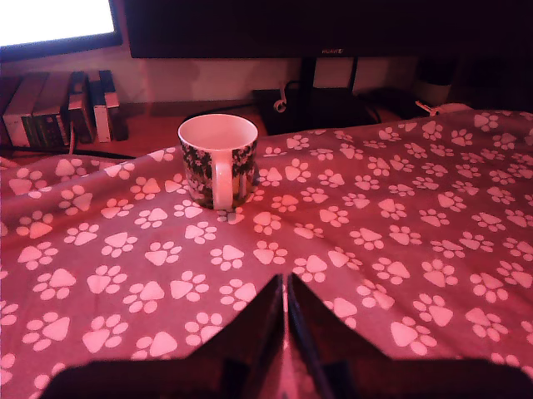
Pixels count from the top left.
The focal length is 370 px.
Does the cup appear to the left or to the right of the paw-print cloth at (402,219) in the frame? -> left
In the image, to move the paw-print cloth at (402,219) to the cup, is the direction down or up? -> up
Is the cup narrow enough for the jaws at an opening of 1 inch? -> No.
